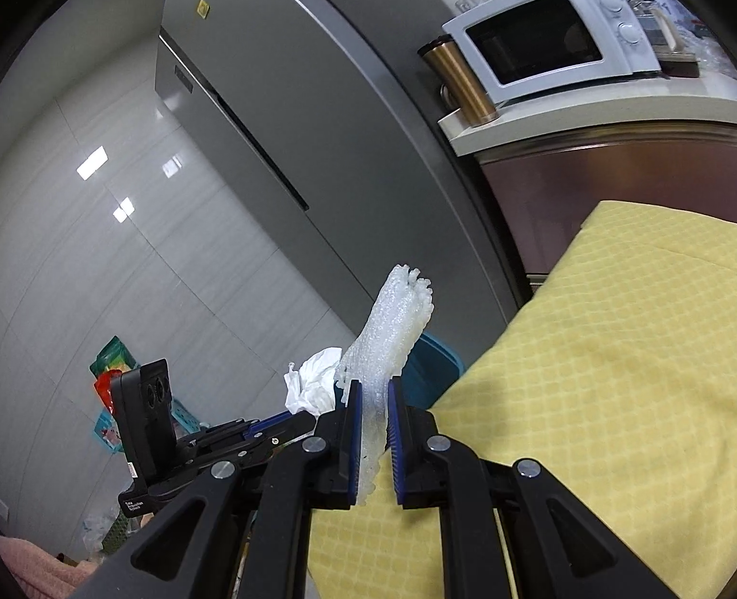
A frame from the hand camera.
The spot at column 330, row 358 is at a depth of 0.253 metres.
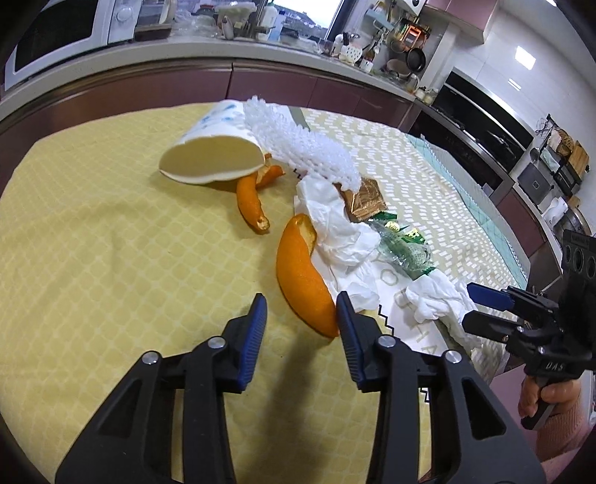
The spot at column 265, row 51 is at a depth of 0.468 metres.
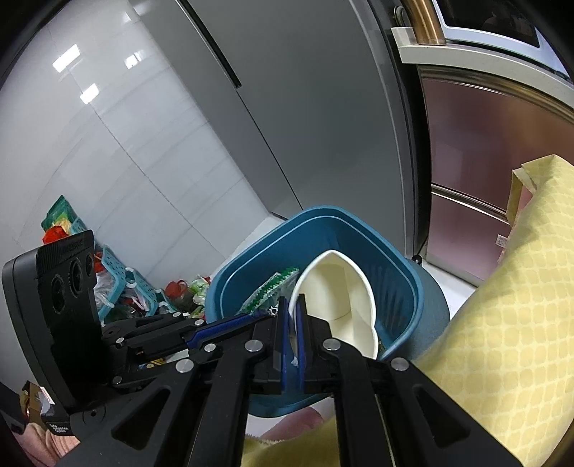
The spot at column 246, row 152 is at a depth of 0.906 metres.
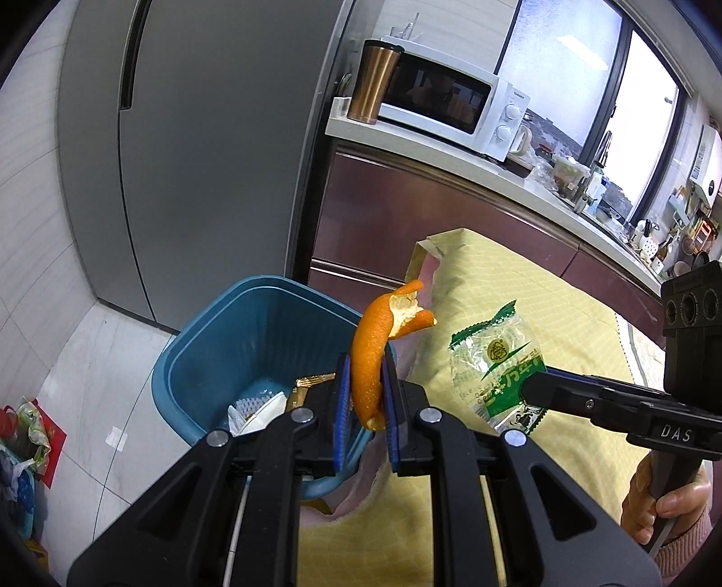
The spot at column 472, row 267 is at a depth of 0.332 metres.
